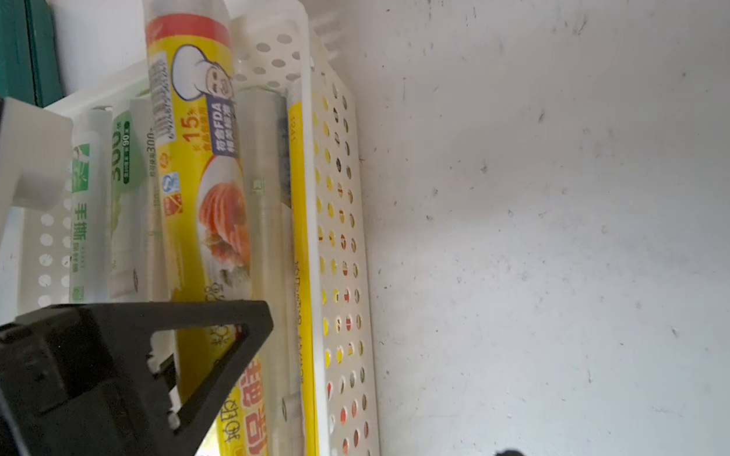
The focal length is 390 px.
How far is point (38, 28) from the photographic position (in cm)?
43.4

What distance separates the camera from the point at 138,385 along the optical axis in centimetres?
12.8

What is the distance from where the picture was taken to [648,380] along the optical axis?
0.198 meters

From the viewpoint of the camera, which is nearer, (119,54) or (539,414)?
(539,414)

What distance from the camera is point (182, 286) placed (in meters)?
0.172

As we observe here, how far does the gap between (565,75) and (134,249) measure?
0.892 ft

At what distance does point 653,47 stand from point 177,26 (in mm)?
241

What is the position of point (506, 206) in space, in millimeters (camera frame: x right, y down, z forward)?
(82, -11, 235)

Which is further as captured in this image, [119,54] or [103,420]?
[119,54]

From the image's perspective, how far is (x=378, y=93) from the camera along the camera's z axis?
27.6 cm

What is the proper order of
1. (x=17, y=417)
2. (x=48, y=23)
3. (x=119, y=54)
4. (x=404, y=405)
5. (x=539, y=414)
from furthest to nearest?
(x=48, y=23) > (x=119, y=54) > (x=404, y=405) > (x=539, y=414) > (x=17, y=417)

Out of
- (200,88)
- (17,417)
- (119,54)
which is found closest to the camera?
(17,417)

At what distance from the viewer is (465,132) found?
0.250 meters

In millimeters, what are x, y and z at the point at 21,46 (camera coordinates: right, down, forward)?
(-366, -178, 411)

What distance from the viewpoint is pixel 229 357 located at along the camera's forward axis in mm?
160

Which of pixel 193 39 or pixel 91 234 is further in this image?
pixel 91 234

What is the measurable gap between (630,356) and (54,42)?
60.4 cm

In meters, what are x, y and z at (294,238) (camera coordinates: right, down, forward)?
(-0.043, 0.007, 0.238)

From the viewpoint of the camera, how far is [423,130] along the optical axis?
0.853 feet

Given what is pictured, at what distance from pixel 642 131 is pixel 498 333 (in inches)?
4.88

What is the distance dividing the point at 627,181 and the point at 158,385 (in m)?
0.239

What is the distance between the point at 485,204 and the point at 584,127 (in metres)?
0.063

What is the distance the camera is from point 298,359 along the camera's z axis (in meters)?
0.235
